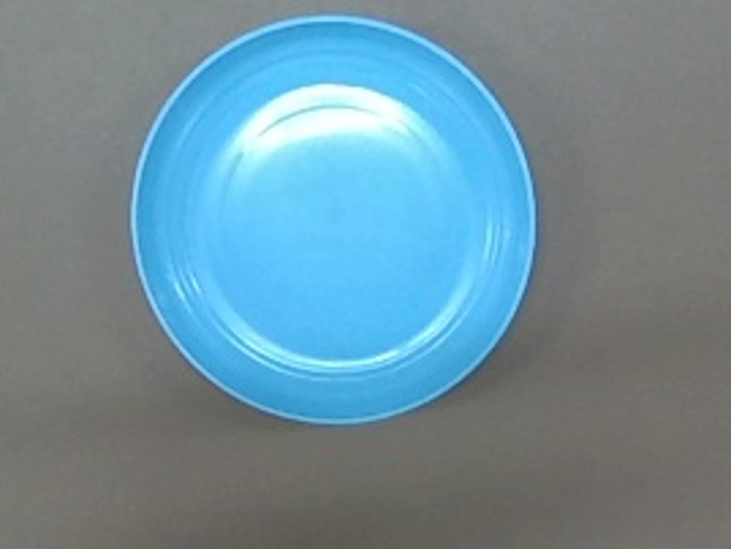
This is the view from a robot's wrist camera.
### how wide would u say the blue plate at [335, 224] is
around 7.8 inches

